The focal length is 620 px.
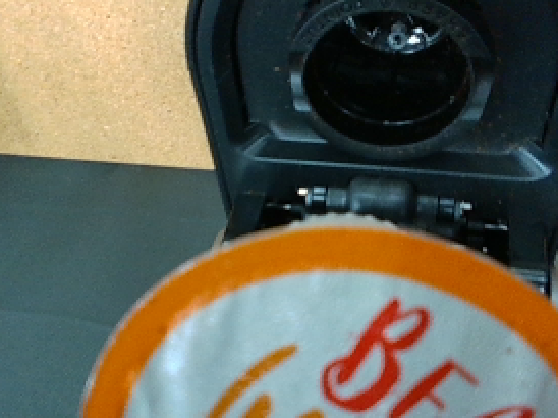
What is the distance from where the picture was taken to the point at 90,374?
1.615 feet

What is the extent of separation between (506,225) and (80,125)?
51.4 cm

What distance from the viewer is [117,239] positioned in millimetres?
590

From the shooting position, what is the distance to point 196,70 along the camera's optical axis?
190 mm

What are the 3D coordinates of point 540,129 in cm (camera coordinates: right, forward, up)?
(7.9, 19.1, 2.4)

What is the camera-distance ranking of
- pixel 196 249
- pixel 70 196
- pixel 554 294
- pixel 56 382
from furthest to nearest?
pixel 70 196 → pixel 196 249 → pixel 56 382 → pixel 554 294

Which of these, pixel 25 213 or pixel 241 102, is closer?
pixel 241 102

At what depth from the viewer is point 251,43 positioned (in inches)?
7.52

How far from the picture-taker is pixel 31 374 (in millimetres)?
497

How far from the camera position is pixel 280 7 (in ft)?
0.588

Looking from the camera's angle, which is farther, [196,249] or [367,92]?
[196,249]

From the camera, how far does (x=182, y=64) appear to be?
54.7cm

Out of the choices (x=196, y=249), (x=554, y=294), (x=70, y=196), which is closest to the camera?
(x=554, y=294)

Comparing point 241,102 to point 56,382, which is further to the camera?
point 56,382

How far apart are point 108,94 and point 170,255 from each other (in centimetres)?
16.6

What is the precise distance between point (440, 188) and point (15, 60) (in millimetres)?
502

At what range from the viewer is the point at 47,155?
684 mm

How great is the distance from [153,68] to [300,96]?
0.394 meters

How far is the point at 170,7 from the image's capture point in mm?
505

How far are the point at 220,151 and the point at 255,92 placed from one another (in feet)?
0.081

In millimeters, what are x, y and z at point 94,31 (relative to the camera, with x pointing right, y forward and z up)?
(-159, 541, 153)

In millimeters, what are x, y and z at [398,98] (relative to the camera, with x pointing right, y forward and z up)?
(40, 208, 37)

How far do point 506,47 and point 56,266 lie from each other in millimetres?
492
